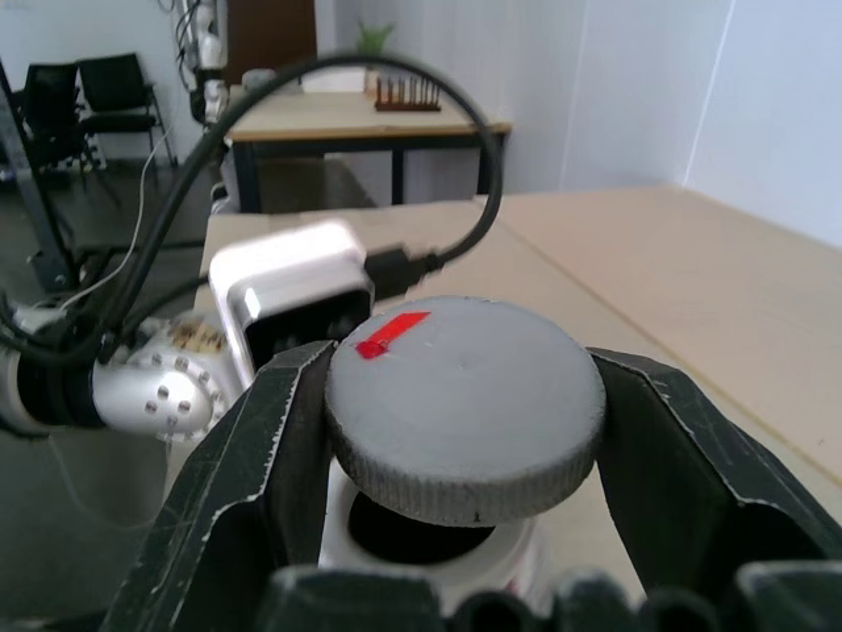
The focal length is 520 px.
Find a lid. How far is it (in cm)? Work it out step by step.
Location: (463, 402)
Edge pixels: (326, 412), (604, 412)
Span in the image = 604 - 326 = 278 px
Physical span ~ 4.6 cm
Distance from the camera = focal length * physical span / span in the image = 520 * 4.6 / 278 = 8.6 cm
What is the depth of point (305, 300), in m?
0.154
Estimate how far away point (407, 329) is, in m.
0.105
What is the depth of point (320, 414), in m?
0.089
